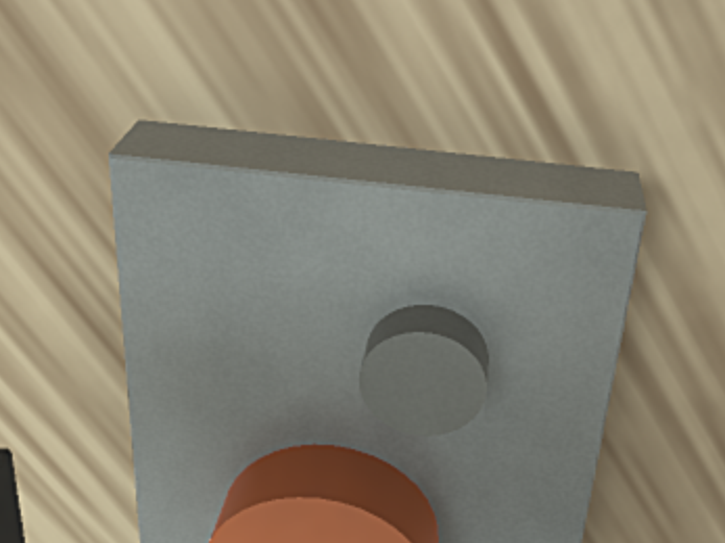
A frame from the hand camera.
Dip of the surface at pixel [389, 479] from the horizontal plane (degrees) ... 89
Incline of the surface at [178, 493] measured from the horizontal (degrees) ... 0
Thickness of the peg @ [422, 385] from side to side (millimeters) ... 19
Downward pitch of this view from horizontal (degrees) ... 58
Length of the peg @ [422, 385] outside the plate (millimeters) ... 7
